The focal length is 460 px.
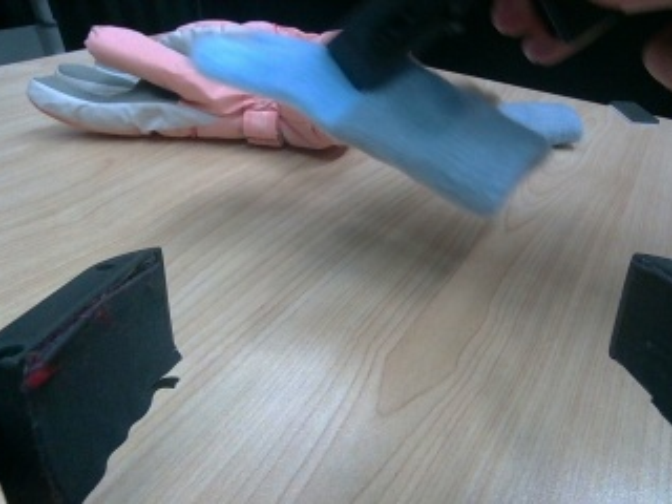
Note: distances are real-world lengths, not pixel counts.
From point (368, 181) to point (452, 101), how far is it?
0.099 meters

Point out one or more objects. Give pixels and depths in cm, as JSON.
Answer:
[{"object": "wooden table", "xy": [324, 274], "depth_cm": 19.8}]

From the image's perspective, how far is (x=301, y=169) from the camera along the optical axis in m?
0.275

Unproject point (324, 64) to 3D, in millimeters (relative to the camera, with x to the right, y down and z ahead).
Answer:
(-4, -67, 163)

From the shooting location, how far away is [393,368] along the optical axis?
158mm

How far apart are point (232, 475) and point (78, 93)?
26.5 centimetres

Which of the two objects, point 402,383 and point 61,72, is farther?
point 61,72

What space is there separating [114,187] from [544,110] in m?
0.288

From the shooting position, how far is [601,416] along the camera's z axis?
14.4cm

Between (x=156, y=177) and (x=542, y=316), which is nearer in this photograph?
(x=542, y=316)

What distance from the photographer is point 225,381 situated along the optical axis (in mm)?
152

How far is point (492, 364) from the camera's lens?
6.31 inches

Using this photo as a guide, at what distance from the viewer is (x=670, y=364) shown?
0.242 feet

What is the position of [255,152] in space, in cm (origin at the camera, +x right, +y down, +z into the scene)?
(-5.1, -6.3, 29.0)

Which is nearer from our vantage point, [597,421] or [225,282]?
[597,421]

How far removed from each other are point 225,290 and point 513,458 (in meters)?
0.121

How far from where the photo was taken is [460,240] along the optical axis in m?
0.220

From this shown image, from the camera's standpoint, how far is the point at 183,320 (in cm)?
17.4
